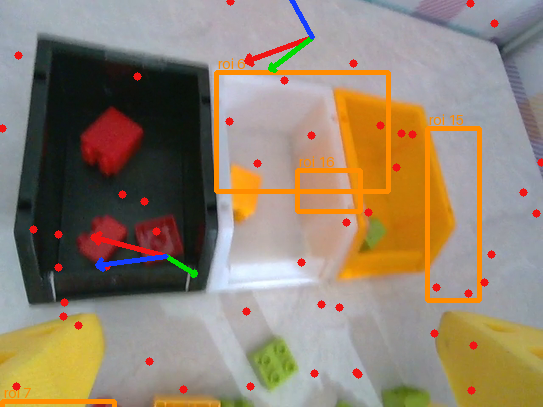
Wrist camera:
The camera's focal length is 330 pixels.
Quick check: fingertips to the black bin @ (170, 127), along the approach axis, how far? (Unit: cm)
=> 25.8
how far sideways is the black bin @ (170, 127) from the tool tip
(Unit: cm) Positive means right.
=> -9.4
